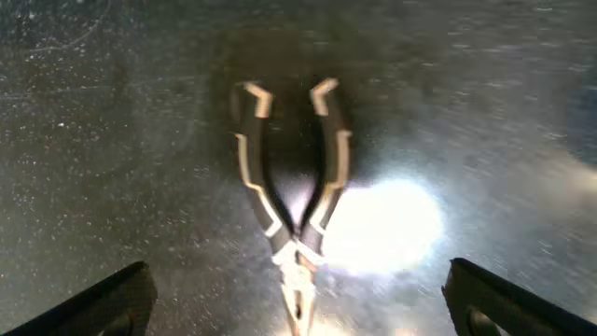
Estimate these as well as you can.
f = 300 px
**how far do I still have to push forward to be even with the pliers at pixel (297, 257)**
about 5.6 centimeters

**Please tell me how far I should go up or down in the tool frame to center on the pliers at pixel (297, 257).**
4.2 centimeters down

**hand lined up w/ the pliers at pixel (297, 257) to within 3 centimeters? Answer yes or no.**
no

